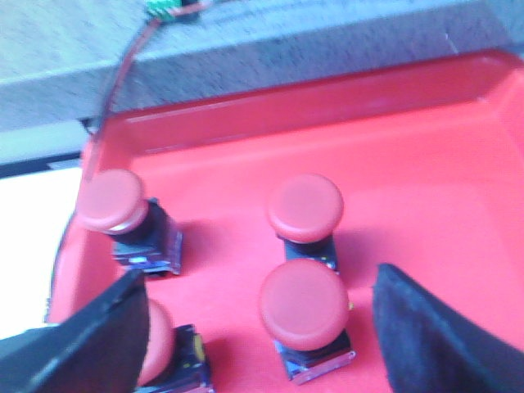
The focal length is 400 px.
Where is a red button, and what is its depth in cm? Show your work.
Position in the image: (304, 300)
Edge pixels: (304, 259), (304, 350)
Span in pixels = 350 − 259 = 91 px
Actual span ≈ 3.7 cm
Depth = focal length × actual span ÷ span in pixels = 400 × 3.7 ÷ 91 = 16.3 cm
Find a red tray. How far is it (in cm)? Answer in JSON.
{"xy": [419, 142], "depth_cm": 30.0}
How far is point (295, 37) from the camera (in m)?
0.246
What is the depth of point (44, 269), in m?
0.289
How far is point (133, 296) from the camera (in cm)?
9.9
